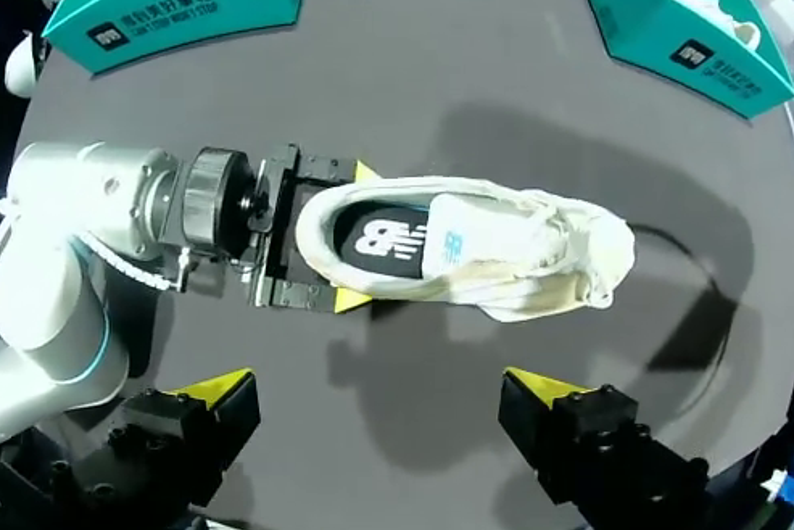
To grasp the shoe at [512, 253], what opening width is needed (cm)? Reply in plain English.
8.6 centimetres or so.
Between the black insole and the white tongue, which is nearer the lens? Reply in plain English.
The closer one is the white tongue.
